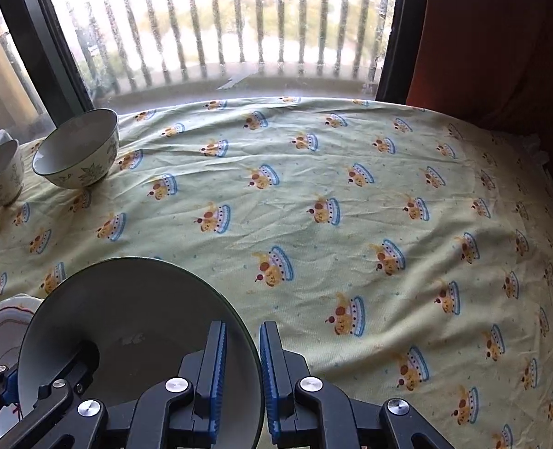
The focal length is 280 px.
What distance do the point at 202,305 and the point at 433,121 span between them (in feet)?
1.645

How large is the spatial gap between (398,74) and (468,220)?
0.414 metres

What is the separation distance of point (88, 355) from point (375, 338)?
22.0cm

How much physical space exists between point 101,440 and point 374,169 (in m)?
0.371

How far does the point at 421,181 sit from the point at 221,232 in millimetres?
269

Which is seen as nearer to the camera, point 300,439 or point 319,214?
point 300,439

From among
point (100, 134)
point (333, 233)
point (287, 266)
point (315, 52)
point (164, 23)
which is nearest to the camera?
point (287, 266)

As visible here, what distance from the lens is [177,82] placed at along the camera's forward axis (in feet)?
1.896

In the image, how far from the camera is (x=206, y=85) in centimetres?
59.6

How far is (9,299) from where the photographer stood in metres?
0.180

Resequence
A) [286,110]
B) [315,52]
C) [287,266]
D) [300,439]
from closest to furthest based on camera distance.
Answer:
[300,439] → [287,266] → [286,110] → [315,52]

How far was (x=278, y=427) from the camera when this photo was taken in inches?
2.47

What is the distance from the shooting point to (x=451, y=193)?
0.336 m

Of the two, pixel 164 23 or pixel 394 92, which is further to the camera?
pixel 394 92

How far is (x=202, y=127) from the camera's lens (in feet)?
1.243

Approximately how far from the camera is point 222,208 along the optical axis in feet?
0.987

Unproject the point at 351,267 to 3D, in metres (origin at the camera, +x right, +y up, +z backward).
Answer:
(0.073, -0.040, -0.265)

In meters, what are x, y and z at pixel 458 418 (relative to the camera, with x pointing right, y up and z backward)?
(0.182, -0.172, -0.180)

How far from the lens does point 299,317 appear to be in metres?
0.236

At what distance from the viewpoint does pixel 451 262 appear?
10.73 inches

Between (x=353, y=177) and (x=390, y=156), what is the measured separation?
8.1cm

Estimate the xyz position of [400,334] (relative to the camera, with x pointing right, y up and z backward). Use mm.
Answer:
(115, -95, -226)

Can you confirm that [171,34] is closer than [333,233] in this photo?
No
